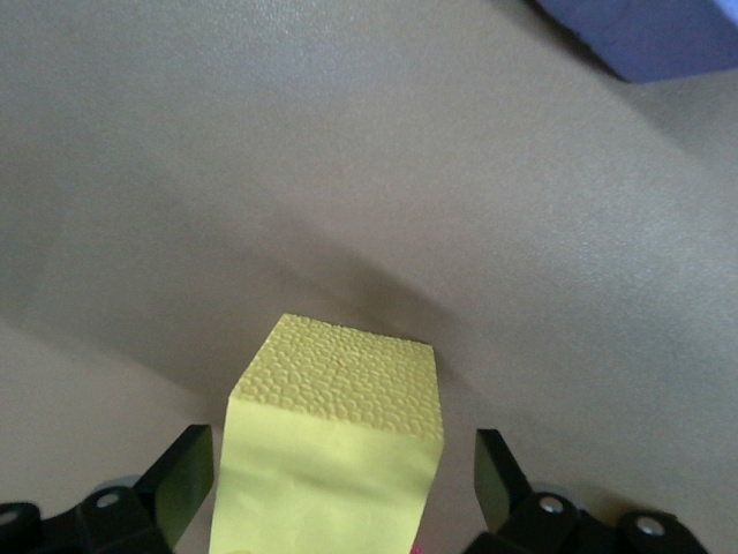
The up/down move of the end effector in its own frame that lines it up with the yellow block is 2.5 cm up.
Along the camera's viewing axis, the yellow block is 12.0 cm out.
